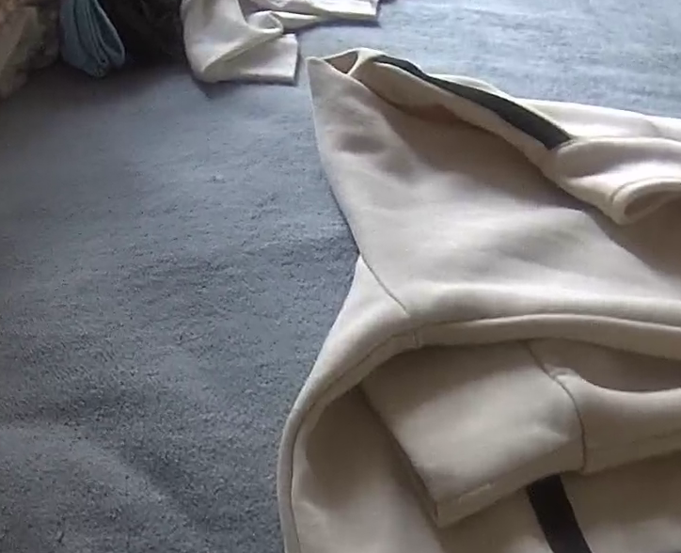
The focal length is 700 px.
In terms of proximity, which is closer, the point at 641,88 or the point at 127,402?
the point at 127,402

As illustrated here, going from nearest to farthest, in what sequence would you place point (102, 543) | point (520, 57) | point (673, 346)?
1. point (102, 543)
2. point (673, 346)
3. point (520, 57)

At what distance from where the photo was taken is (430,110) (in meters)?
0.396

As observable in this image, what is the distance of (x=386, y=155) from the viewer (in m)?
0.371

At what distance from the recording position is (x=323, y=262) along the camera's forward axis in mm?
329

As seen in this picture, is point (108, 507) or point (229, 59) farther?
point (229, 59)

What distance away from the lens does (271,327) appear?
301 mm

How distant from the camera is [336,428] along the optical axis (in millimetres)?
254

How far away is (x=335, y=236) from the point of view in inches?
13.43

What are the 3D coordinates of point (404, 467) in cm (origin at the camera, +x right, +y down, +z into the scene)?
(2.3, 6.9, 24.9)

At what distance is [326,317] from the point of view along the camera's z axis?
0.305 m

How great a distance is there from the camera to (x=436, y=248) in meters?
0.313

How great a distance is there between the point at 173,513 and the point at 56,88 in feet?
1.143

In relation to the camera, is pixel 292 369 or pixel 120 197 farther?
pixel 120 197

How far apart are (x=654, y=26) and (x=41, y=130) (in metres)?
0.553

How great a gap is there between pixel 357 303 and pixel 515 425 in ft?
0.263

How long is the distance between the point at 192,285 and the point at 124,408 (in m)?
0.070

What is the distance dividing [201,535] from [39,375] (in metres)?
0.106

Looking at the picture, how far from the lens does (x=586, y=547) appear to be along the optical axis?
227mm

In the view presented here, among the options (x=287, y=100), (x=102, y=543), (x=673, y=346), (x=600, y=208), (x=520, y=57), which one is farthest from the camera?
(x=520, y=57)

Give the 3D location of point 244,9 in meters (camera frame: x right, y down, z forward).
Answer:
(-0.080, -0.211, 0.524)

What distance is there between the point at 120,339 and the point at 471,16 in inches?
16.92

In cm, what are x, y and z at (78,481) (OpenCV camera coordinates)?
(-10.1, 7.3, 24.6)
